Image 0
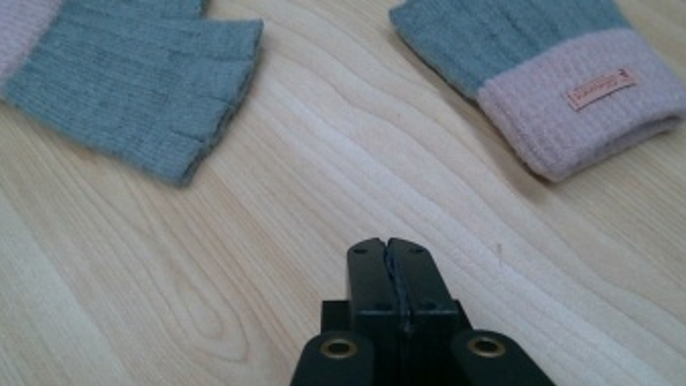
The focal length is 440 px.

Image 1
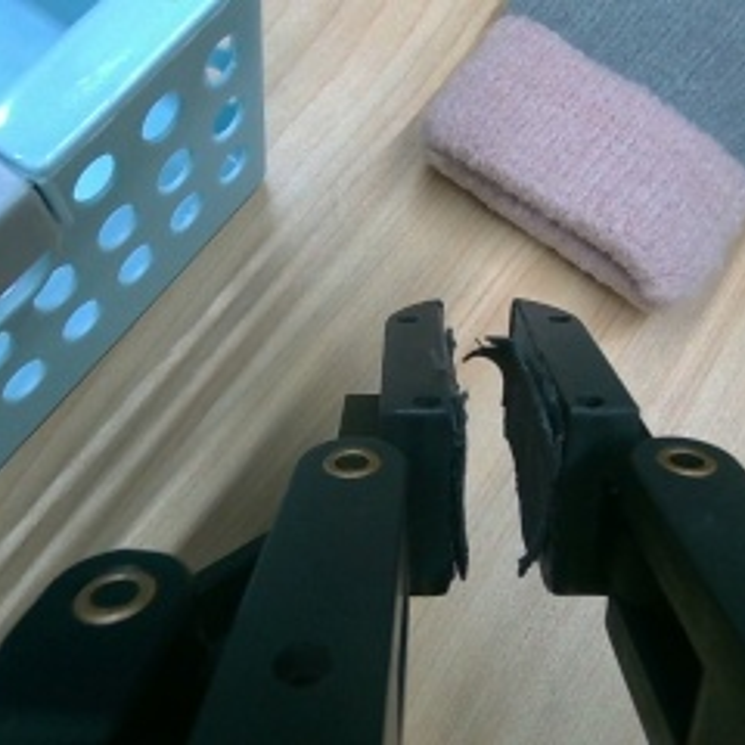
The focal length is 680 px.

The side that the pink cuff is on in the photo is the right.
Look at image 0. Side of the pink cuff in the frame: right.
